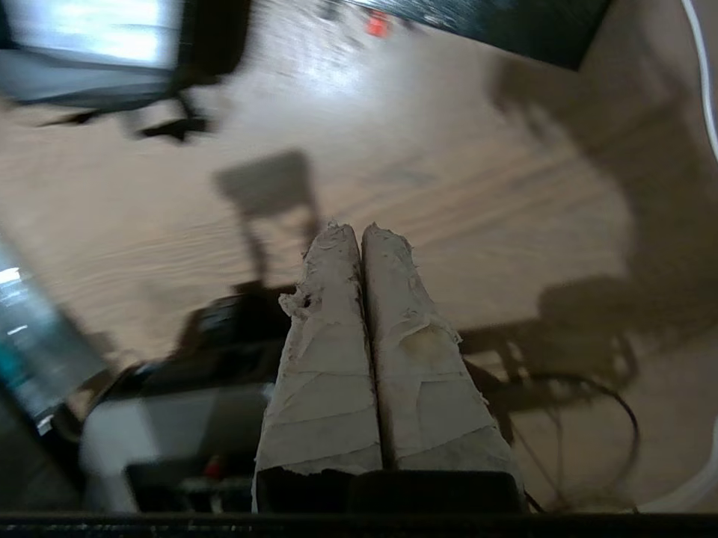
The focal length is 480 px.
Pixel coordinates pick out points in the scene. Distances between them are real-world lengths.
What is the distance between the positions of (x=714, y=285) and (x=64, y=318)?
102.9cm

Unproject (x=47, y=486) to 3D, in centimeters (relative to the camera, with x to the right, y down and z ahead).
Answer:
(-58.4, 40.8, 83.4)

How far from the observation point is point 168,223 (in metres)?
0.711

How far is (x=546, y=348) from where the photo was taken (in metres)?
0.754

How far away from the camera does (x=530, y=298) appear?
2.343 ft

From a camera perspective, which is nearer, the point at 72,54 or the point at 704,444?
the point at 72,54

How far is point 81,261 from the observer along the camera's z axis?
76.1 cm

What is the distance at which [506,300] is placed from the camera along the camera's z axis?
0.720 m

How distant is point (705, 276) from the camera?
0.675 metres

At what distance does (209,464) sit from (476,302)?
431 mm

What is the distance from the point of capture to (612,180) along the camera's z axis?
625mm

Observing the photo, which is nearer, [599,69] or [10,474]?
[599,69]

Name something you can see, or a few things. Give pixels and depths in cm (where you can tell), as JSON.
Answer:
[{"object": "bag", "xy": [84, 45], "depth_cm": 58.8}, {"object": "case", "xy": [508, 18]}]

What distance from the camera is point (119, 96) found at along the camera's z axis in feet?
1.514

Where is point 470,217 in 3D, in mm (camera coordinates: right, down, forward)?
(147, -69, 663)

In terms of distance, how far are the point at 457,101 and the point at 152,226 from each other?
477 millimetres

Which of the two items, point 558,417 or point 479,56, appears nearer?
point 479,56

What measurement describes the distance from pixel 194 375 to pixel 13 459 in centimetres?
52.9
